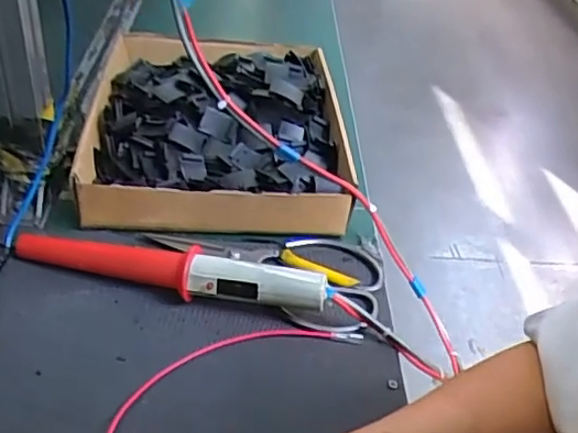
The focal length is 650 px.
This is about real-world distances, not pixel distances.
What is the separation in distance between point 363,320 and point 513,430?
0.635 feet

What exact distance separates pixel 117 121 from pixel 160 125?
41 mm

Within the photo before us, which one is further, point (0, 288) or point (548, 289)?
point (548, 289)

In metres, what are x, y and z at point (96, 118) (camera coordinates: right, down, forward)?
(-0.187, -0.096, 0.630)

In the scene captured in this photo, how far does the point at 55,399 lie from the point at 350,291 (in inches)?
9.31

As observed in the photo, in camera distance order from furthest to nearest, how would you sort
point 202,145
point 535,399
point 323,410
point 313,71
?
point 313,71 > point 202,145 > point 323,410 > point 535,399

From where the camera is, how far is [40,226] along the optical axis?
571 mm

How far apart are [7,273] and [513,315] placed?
1.354 metres

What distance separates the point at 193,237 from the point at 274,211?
0.251 ft

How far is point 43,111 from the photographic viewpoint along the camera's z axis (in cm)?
56.2

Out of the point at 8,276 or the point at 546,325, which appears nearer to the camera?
the point at 546,325

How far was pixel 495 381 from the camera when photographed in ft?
1.126

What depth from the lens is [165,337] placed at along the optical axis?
1.625ft

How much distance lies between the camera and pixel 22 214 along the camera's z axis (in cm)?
57.5

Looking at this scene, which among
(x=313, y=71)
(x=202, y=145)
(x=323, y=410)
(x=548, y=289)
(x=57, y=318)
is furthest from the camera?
(x=548, y=289)

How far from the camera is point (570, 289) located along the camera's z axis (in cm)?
171.8

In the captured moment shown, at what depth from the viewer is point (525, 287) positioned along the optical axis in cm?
169.3

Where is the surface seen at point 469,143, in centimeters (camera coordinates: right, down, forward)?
(63.3, -25.7, 230.1)

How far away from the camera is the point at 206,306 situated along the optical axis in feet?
1.671

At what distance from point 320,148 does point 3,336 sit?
0.329 meters

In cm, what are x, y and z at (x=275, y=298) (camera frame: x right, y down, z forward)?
(-1.0, 6.1, 48.7)

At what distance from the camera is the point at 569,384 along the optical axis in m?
0.325

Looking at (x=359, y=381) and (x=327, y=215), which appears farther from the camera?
(x=327, y=215)
